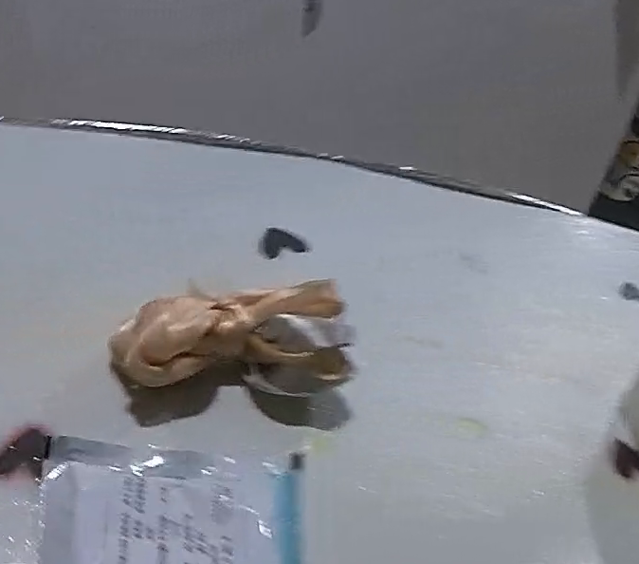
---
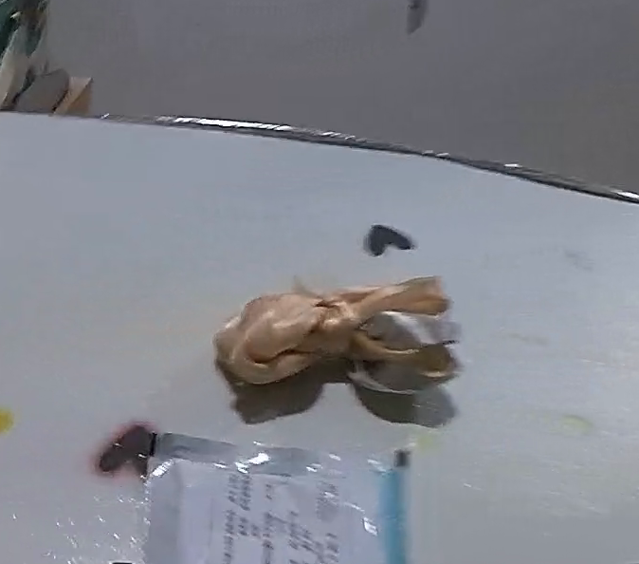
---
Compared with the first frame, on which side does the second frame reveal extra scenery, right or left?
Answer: Left
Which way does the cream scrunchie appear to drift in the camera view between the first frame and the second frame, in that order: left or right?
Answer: Right
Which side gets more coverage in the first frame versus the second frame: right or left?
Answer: Right
